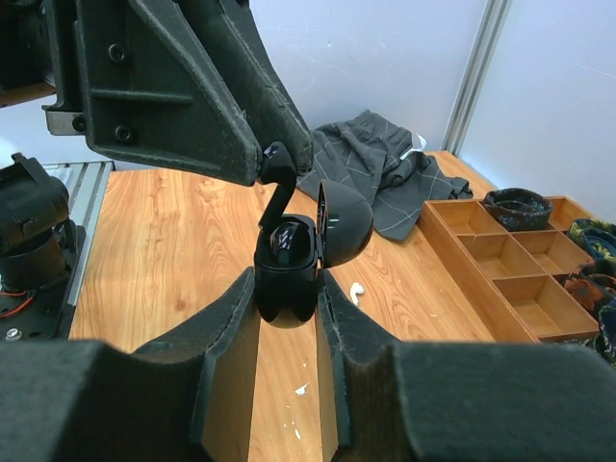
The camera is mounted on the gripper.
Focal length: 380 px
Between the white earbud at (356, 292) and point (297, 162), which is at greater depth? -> the white earbud at (356, 292)
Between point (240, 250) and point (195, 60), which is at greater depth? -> point (240, 250)
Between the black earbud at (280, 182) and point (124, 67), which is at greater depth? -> point (124, 67)
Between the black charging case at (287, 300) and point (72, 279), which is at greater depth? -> point (72, 279)
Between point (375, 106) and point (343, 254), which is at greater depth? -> point (375, 106)
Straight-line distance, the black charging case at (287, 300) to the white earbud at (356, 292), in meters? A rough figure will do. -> ~0.37 meters
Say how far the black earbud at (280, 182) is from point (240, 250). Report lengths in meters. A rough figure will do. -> ~0.42 meters
